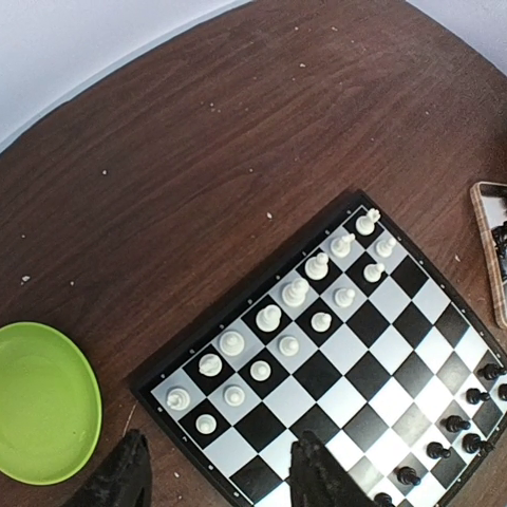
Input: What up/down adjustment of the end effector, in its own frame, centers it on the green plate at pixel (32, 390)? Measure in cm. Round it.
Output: Move 14 centimetres down.
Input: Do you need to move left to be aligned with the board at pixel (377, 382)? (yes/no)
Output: no
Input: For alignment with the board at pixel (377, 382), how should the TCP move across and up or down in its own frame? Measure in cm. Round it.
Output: Aligning the claw with the board at pixel (377, 382) in gripper coordinates takes 13 centimetres right and 12 centimetres down.
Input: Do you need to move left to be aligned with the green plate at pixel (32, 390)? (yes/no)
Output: yes
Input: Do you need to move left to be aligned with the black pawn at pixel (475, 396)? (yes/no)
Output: no
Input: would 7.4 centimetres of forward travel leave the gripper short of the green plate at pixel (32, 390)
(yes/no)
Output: yes
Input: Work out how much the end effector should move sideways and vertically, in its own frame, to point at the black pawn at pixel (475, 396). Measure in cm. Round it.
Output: Move the gripper 23 centimetres right and 13 centimetres down.
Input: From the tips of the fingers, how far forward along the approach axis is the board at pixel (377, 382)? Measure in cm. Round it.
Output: Approximately 14 centimetres.
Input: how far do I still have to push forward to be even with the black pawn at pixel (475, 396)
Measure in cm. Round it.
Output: Close to 12 centimetres.
